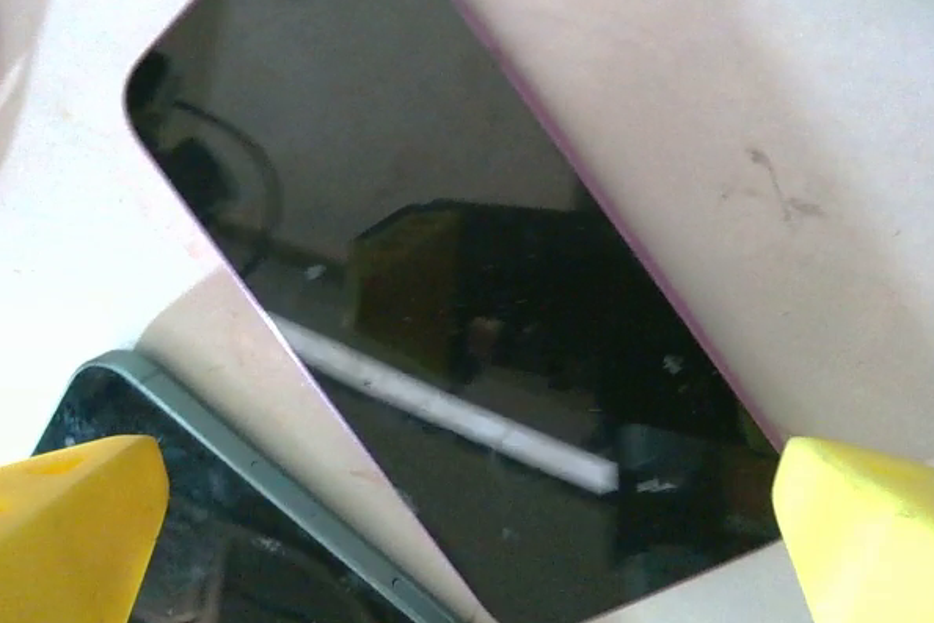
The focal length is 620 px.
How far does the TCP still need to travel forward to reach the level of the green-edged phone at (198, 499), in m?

0.031 m

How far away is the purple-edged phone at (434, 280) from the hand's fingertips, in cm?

3.7 cm

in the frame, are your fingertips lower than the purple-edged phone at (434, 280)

Yes

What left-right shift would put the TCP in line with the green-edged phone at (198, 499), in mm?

Left by 62 mm

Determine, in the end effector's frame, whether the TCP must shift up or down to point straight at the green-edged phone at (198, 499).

Down

